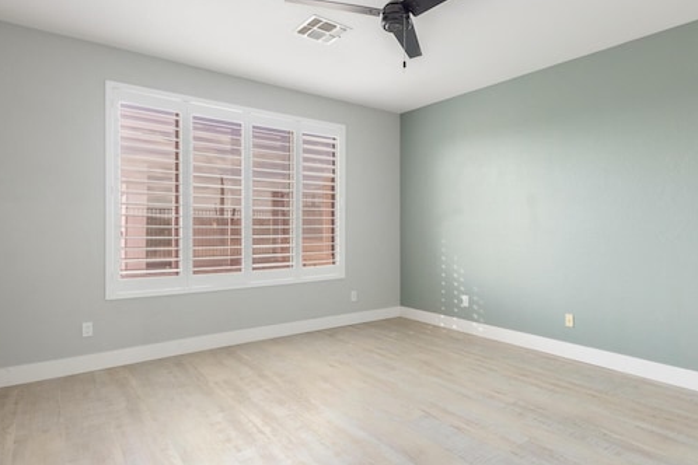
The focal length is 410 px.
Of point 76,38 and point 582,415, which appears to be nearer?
point 582,415

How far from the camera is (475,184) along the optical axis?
4.74 meters

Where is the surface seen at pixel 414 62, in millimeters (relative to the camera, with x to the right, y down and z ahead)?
(634, -1634, 3891)

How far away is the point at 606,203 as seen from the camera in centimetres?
356

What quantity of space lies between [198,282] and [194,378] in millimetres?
1061

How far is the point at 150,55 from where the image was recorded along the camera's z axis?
3954mm

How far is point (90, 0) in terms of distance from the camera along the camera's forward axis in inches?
118

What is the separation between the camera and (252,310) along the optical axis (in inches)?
180

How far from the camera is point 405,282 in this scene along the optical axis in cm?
569

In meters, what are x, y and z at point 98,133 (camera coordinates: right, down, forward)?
(-2.17, -0.87, 3.73)

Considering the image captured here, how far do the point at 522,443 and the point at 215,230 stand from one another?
11.0ft

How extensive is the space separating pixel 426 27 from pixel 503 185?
78.3 inches

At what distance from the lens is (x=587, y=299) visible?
367 centimetres

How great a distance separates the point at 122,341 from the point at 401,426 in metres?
2.68

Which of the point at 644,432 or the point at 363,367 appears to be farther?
the point at 363,367

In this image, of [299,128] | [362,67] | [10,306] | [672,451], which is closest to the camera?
[672,451]

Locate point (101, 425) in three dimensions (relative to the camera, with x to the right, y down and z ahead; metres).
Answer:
(-1.54, 1.21, 2.70)

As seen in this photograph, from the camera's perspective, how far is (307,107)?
494 centimetres

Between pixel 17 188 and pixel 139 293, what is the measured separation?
1.25 meters

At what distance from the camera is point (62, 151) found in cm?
359

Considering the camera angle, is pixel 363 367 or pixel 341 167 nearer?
pixel 363 367

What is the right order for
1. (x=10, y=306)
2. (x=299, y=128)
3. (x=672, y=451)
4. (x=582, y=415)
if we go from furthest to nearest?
(x=299, y=128) > (x=10, y=306) > (x=582, y=415) > (x=672, y=451)

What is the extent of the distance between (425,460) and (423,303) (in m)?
3.28
